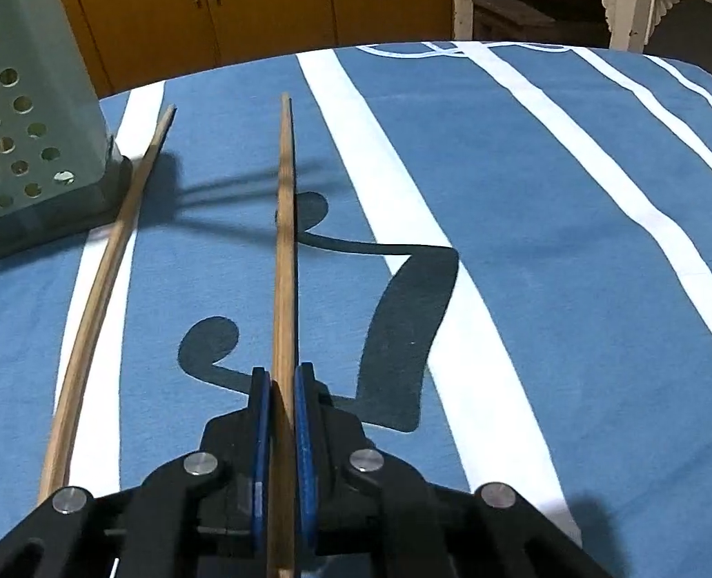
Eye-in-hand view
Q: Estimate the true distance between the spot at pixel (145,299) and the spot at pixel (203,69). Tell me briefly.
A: The distance is about 130.1 centimetres.
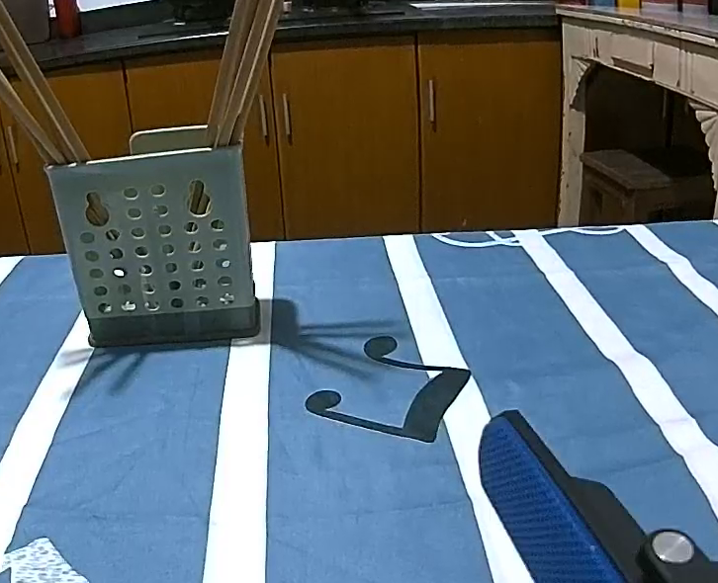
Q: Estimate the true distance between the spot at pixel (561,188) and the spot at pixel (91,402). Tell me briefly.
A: The distance is about 152.6 centimetres.
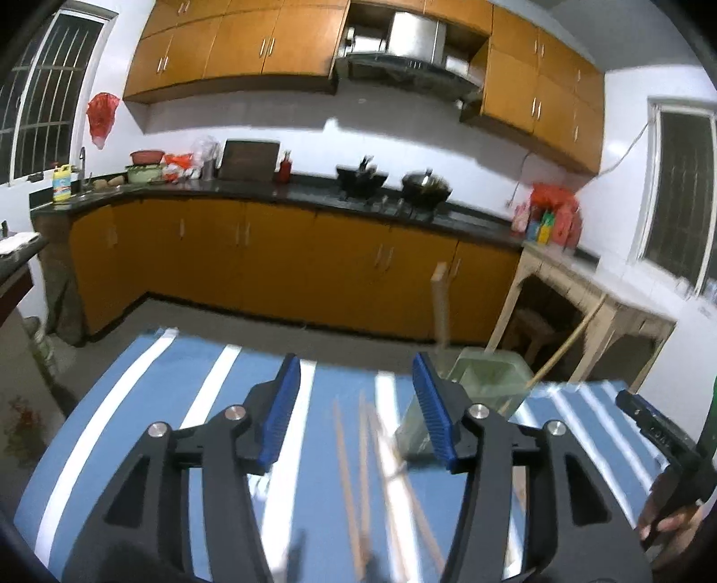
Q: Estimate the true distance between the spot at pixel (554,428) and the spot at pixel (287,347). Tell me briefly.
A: The distance is about 146.9 centimetres.
